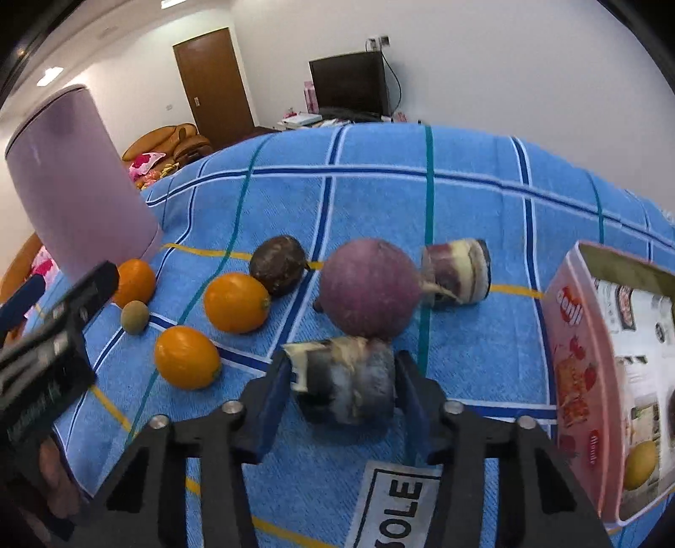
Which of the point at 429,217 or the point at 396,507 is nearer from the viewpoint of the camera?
the point at 396,507

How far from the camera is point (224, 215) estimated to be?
0.21 metres

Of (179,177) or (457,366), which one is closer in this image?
(457,366)

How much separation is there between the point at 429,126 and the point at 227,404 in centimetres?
24.0

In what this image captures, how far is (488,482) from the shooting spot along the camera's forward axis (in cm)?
7.8

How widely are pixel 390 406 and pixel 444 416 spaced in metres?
0.03

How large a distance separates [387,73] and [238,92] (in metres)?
3.15

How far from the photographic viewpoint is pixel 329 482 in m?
0.09

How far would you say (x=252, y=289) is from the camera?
0.14 metres

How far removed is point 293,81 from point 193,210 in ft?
9.03

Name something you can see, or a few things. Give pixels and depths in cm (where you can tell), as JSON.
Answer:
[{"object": "small green-brown fruit", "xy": [135, 317], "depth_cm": 15.5}, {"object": "open pink carton", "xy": [578, 358]}, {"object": "blue checked cloth", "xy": [464, 202], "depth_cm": 16.3}, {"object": "lilac cylinder", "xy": [72, 181]}, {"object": "round purple turnip", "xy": [365, 289], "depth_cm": 10.4}, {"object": "dark round fruit", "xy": [279, 264], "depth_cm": 15.5}]

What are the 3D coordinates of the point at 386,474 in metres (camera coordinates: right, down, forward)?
(0.020, 0.080, 0.091)

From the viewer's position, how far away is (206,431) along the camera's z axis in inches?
2.38

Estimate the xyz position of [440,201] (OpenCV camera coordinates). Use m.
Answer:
(0.071, -0.064, 0.167)

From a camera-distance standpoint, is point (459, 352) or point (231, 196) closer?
point (459, 352)

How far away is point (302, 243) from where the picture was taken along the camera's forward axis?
0.19 m

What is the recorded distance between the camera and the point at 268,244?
163 mm

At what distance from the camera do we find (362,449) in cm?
10.0
